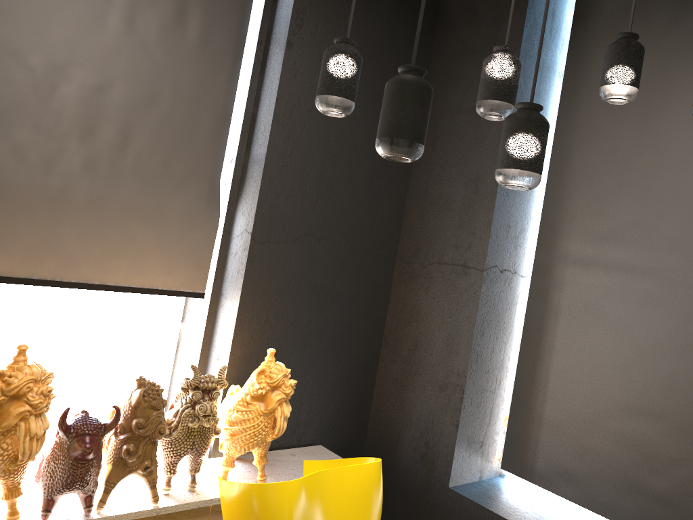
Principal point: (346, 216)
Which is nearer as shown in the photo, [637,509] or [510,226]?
[637,509]

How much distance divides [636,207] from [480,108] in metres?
28.4

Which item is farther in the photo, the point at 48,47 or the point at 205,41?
the point at 205,41

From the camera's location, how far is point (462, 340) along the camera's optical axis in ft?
11.1

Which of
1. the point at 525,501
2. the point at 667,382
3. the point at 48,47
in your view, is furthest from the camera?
the point at 525,501

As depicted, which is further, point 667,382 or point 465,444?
point 465,444

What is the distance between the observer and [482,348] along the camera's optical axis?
3.39 meters

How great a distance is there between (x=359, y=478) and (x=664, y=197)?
210 centimetres

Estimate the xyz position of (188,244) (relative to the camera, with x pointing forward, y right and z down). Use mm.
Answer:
(3139, -829, 144)

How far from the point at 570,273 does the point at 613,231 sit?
0.33 m

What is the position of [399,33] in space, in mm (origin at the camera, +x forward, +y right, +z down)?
(3714, 330, -1136)

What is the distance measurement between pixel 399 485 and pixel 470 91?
2387 millimetres

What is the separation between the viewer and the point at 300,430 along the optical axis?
346 cm

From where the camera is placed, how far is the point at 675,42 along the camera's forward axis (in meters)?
3.18

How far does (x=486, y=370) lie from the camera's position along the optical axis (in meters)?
3.43

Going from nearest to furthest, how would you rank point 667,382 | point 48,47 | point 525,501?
point 48,47 → point 667,382 → point 525,501

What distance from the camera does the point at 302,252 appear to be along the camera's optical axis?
336 centimetres

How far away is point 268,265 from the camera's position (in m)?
3.22

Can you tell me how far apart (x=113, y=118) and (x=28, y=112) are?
364 millimetres

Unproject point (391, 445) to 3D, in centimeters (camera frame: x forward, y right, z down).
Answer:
(364, 27, 139)

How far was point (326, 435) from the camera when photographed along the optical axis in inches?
141

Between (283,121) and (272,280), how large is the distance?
860 mm

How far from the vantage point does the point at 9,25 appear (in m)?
2.53
